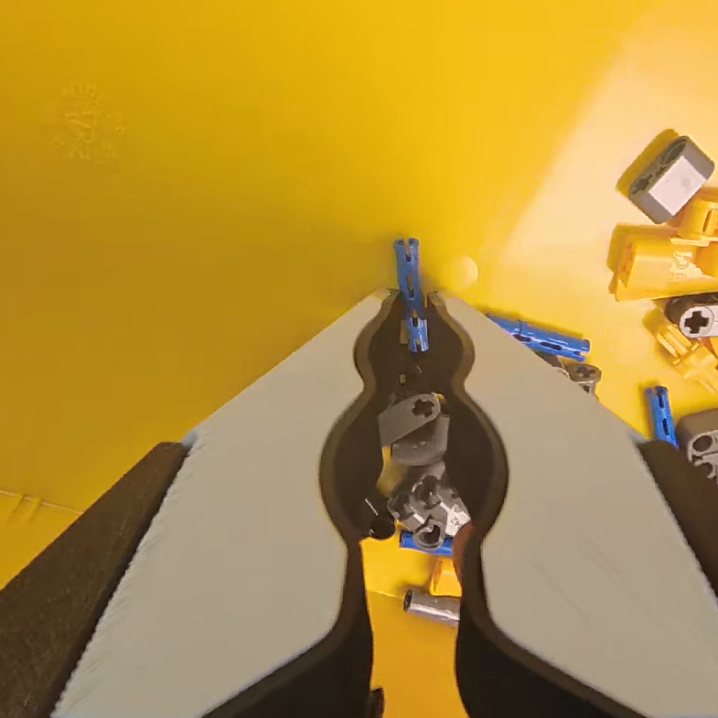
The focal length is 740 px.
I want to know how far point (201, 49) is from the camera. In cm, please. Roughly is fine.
Around 14 cm.
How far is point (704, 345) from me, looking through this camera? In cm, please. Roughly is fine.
It's about 15 cm away.
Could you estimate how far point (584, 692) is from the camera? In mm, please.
Close to 63 mm.
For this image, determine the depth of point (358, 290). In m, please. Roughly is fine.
Estimated at 0.16 m.
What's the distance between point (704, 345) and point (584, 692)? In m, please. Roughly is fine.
The distance is about 0.11 m.
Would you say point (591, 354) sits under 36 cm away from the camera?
yes
